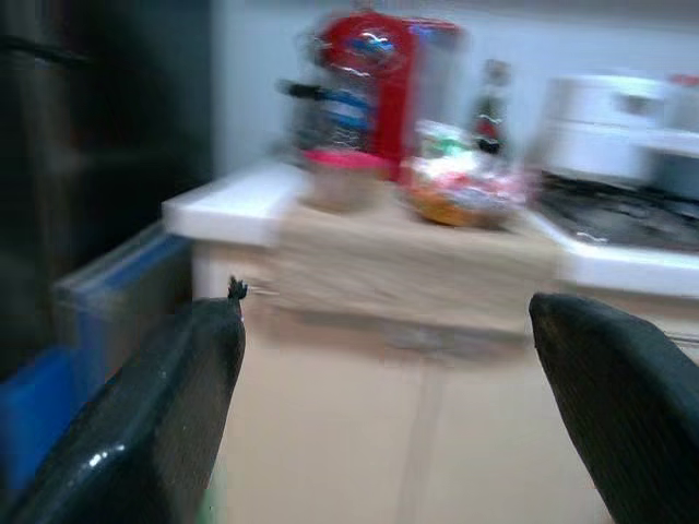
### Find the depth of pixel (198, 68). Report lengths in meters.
0.817 m

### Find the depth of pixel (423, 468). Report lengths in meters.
0.606 m

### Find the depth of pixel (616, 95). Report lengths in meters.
0.714 m

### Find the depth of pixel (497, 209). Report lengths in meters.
0.482 m

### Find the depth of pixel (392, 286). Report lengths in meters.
0.478 m

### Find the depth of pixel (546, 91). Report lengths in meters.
0.901 m

